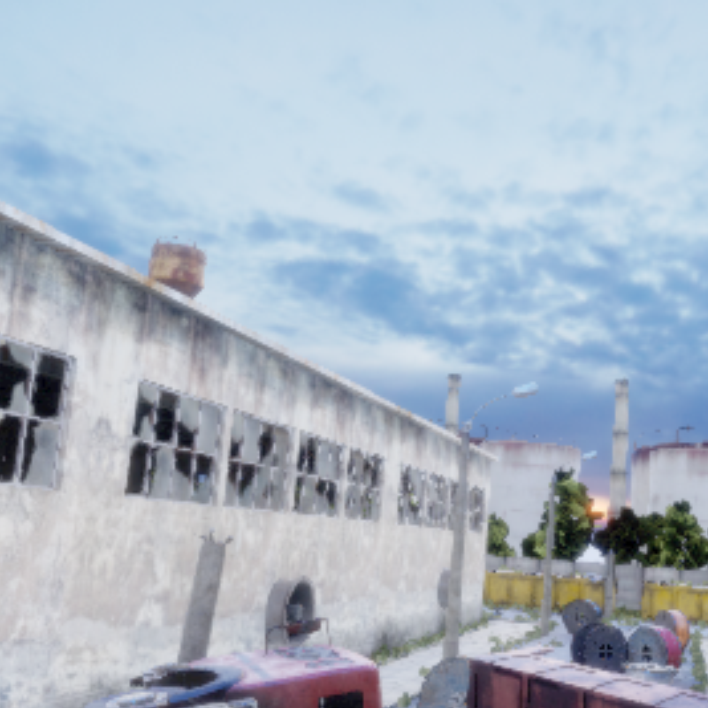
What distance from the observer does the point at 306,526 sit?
1071 inches

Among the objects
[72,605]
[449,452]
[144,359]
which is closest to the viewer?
[72,605]

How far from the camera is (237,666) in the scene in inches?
462

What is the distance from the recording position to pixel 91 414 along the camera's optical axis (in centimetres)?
1806

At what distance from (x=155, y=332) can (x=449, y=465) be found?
82.6 ft

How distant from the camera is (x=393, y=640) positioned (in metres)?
34.9

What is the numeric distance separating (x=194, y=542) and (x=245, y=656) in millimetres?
9231

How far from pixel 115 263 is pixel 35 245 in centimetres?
173

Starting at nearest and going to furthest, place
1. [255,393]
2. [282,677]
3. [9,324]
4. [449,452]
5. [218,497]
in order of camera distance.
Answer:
[282,677] → [9,324] → [218,497] → [255,393] → [449,452]

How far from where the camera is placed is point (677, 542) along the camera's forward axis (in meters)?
66.9

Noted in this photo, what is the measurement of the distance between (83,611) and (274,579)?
27.2ft

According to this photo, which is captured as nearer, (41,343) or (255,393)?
(41,343)

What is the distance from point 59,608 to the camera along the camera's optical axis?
17.1m

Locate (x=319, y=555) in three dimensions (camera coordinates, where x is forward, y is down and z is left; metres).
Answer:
(28.12, 6.84, 1.03)

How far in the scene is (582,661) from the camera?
103 feet

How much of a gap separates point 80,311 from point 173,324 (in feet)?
10.3

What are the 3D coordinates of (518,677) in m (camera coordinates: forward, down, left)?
(11.85, 4.78, -2.42)

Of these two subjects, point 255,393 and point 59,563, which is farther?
point 255,393

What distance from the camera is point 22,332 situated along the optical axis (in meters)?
16.4

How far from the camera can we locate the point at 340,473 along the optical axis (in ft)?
98.7

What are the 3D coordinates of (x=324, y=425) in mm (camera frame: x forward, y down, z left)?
(28550, 2539, 832)

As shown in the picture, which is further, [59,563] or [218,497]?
[218,497]

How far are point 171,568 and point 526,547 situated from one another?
194 feet
